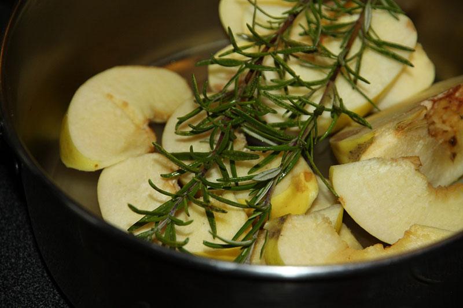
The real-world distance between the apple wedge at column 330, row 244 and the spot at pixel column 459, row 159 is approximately 0.091 m.
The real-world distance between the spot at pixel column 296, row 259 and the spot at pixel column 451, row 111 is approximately 0.115 m.
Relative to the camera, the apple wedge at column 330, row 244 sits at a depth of 0.349 m.
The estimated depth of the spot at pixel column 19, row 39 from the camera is 0.406 m.
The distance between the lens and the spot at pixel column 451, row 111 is 0.405 m.
